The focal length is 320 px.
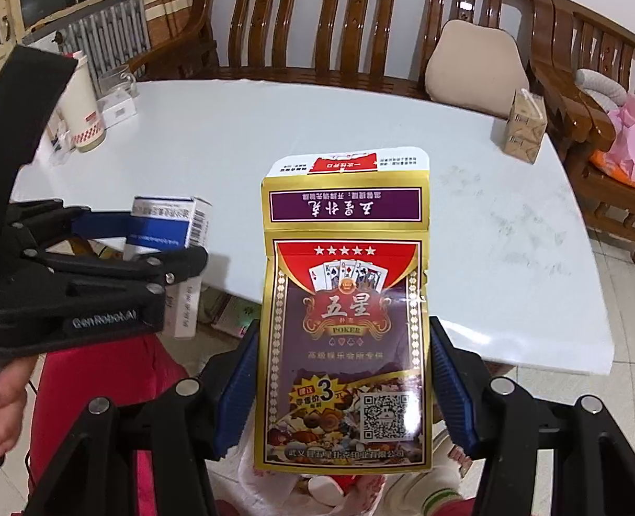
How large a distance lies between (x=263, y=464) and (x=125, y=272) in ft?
0.31

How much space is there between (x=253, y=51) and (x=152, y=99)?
946 mm

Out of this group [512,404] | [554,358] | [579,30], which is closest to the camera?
[512,404]

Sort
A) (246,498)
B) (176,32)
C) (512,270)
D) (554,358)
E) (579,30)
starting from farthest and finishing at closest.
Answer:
(176,32), (579,30), (246,498), (512,270), (554,358)

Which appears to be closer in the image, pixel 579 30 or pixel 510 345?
pixel 510 345

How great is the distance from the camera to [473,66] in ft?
2.98

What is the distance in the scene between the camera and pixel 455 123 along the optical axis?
1.561 feet

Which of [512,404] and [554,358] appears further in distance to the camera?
[554,358]

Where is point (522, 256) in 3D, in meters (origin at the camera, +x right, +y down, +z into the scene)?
(0.215, 0.000, 0.291)

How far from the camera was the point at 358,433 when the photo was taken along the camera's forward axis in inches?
3.48

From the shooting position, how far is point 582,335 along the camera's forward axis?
0.23 m

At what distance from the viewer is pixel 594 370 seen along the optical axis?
0.21 m

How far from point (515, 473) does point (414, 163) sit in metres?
0.09

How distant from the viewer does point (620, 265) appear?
0.86 metres

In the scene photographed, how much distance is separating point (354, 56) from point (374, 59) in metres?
0.09

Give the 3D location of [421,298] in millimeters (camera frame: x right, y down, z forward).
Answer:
(35, 14, 104)

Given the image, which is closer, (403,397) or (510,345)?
(403,397)

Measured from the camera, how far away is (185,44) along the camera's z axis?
1.17 m

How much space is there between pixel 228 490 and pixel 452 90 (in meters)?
1.36

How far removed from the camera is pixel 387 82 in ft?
3.81

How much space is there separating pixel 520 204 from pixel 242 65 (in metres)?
1.53

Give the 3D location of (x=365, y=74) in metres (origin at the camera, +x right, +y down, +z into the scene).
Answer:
(0.194, -0.797, 1.223)

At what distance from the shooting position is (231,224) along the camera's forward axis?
34.1cm
